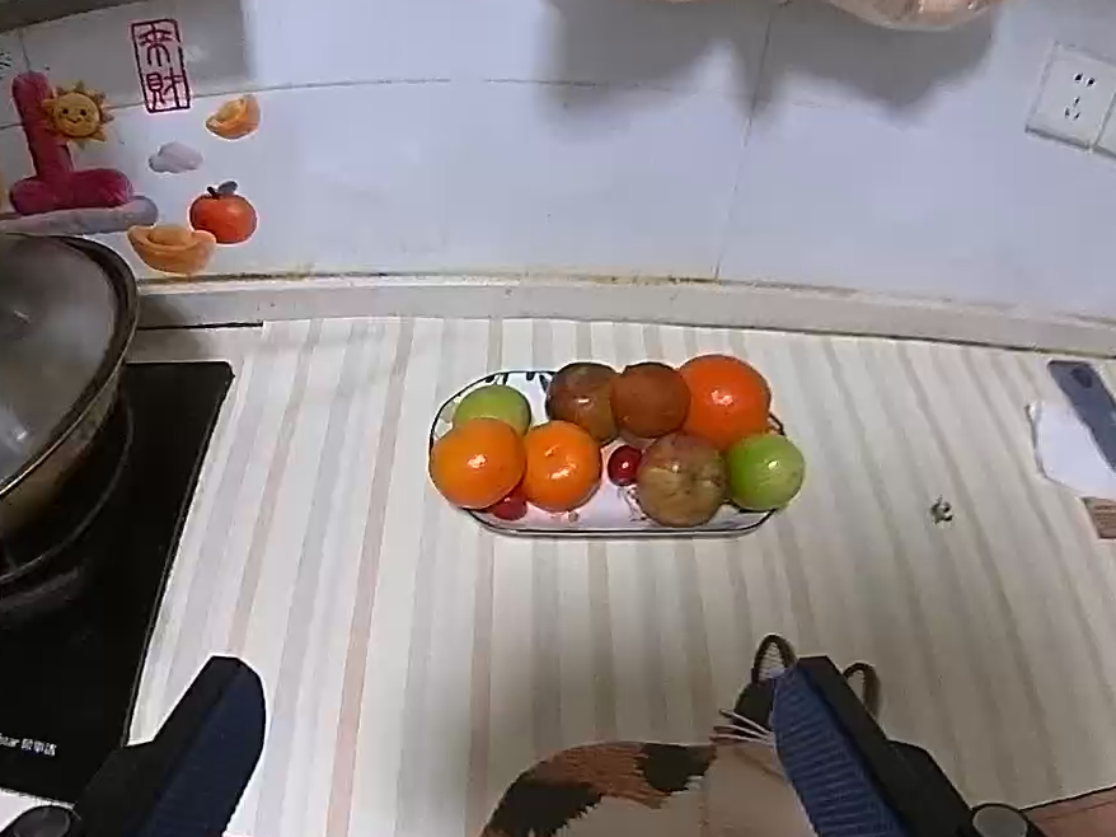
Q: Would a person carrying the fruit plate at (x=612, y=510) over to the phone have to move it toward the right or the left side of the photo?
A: right
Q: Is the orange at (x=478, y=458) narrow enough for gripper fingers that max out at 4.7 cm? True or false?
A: false
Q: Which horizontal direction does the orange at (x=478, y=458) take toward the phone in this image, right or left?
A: right
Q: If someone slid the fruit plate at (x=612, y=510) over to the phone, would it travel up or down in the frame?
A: up
